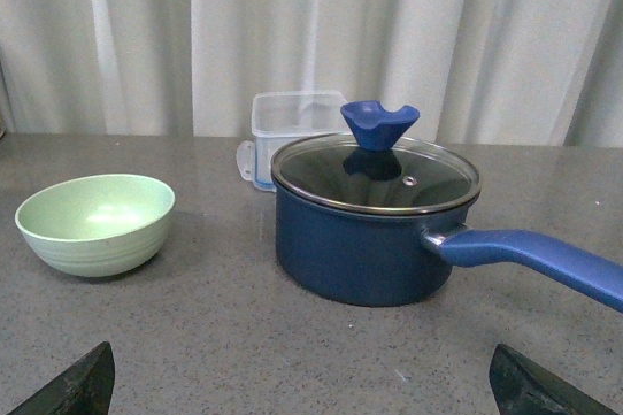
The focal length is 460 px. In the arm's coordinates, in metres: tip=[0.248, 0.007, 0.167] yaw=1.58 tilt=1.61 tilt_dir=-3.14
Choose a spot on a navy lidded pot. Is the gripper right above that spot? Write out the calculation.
Navy lidded pot: pixel (370, 236)
Where the gripper would land: below the image
Error right in the image ≈ 0.071 m
Error up in the image ≈ 0.213 m
Image right, in the arm's axes = (cos(yaw), sin(yaw)) = (cos(1.58), sin(1.58)) = (-0.009, 1.000)
Image up, in the arm's axes = (-sin(yaw), cos(yaw)) = (-1.000, -0.009)
Move = error right × image right + error up × image up = 0.071 × (-0.009, 1.000) + 0.213 × (-1.000, -0.009) = (-0.214, 0.069) m
New position = tip + move = (0.248, 0.007) + (-0.214, 0.069) = (0.034, 0.076) m
Distance to move = √((-0.214)² + 0.069²) = 0.225 m
Lined up (within 0.02 m)? 0.225 ≥ 0.02, so no
